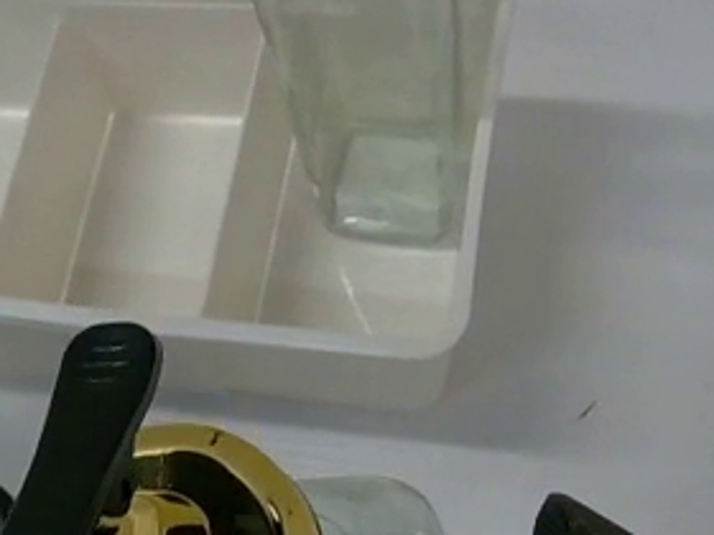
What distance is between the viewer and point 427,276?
1.309 feet

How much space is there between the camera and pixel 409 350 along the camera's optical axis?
293 mm

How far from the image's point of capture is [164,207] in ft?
1.416

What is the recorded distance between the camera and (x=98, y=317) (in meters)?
0.317

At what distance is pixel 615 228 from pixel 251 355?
16.0 cm

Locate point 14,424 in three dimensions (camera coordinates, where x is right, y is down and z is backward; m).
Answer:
(-0.144, 0.065, -0.405)

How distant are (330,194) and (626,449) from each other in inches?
5.76

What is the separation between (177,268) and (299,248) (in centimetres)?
5.3

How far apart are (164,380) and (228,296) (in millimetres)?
50

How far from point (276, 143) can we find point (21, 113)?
14.1cm

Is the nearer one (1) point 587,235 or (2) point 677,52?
(1) point 587,235

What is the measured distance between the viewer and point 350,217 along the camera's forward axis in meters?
0.409

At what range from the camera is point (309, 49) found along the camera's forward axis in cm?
31.5

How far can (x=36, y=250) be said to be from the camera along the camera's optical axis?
394 mm

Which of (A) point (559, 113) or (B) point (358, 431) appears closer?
(B) point (358, 431)

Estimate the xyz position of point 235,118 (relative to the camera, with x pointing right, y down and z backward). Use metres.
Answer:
(-0.054, -0.064, -0.444)

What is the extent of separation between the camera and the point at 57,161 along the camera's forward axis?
406 millimetres

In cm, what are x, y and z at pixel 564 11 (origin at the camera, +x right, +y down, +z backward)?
(8.6, -10.6, -44.2)

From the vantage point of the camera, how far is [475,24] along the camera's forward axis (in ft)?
1.136
